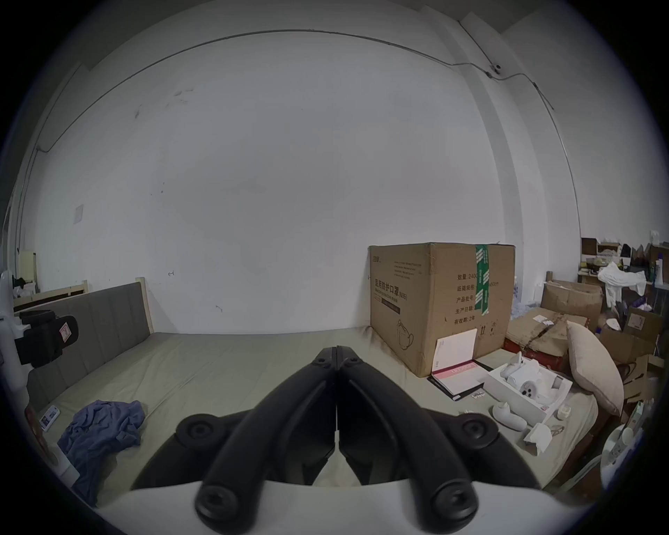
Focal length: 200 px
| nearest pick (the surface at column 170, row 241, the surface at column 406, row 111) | the surface at column 170, row 241 |
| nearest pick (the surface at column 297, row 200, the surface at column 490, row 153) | the surface at column 297, row 200 |
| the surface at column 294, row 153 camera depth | 105.7 centimeters |
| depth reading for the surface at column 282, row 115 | 101.6 centimeters |
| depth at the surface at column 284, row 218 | 108.3 centimeters |
